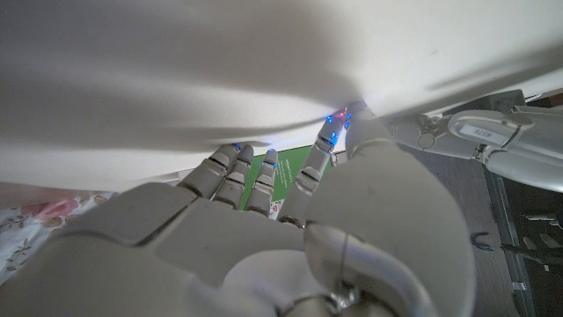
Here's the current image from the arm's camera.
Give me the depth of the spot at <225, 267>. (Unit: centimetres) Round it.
6cm
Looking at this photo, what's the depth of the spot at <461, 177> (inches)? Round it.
62in
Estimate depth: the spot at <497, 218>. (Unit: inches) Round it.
58in
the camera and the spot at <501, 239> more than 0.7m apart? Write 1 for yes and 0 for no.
1
